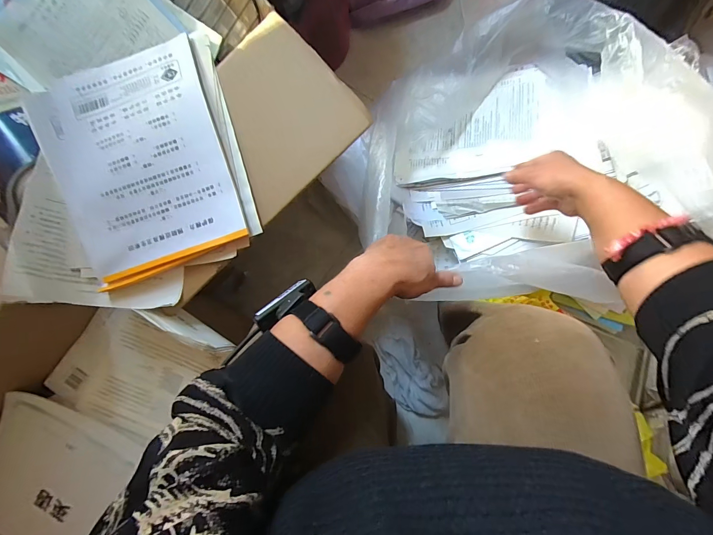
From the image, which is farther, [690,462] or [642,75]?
[642,75]

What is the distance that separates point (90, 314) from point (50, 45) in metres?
0.387

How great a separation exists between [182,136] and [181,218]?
98 mm

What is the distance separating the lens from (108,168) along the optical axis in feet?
1.361

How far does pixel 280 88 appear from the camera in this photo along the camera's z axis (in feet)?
1.369

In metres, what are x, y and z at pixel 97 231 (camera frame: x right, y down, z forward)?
(-0.310, -0.043, 0.406)

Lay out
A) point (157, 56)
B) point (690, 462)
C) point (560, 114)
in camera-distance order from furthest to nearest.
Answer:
1. point (560, 114)
2. point (157, 56)
3. point (690, 462)

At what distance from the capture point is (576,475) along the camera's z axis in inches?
8.03

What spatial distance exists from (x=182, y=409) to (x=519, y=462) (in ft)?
0.798

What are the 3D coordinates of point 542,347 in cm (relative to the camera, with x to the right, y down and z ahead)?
(15.1, 6.5, 27.5)

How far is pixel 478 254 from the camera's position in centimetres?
65.3

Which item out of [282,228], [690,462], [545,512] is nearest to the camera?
[545,512]

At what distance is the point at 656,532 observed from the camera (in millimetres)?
164

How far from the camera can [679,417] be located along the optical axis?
0.814ft

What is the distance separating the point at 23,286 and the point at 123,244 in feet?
0.371

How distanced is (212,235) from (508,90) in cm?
60.1

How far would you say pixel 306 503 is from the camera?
210 mm

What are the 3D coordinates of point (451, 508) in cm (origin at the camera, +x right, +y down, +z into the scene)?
(5.5, 13.8, 19.4)

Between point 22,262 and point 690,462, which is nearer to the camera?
point 690,462

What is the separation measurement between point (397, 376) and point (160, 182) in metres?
0.587

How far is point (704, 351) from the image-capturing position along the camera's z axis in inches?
9.88

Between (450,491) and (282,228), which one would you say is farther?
(282,228)

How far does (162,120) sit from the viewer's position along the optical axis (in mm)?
412
